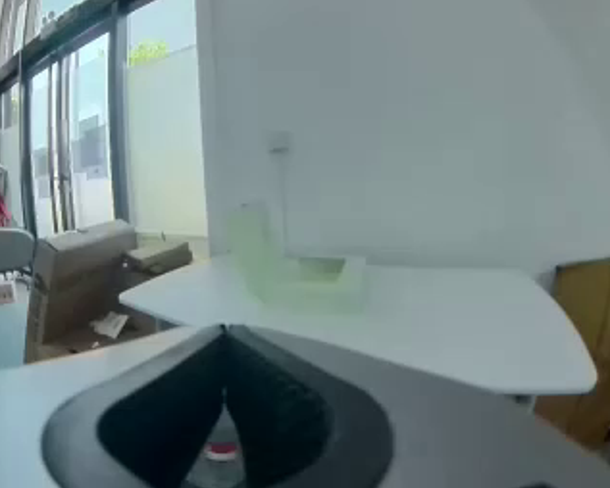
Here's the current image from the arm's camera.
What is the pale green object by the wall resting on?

It is resting on a white table.

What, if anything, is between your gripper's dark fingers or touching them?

Something with a red and white part seems to be between them, but it's unclear whether it's held.

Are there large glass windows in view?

Yes, on the left.

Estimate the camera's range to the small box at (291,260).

1068 mm.

